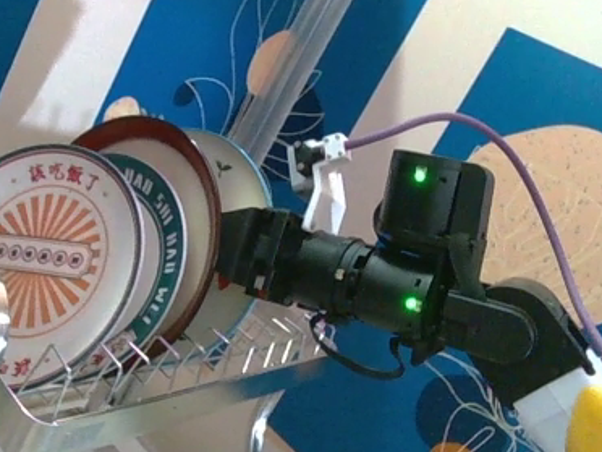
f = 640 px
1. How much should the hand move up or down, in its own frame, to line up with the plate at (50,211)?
Down 14.5 cm
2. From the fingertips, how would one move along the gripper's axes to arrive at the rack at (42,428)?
Left 12.1 cm, then down 19.3 cm, then forward 18.0 cm
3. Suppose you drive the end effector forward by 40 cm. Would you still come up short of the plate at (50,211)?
No
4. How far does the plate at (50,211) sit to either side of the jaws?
Left 15.6 cm
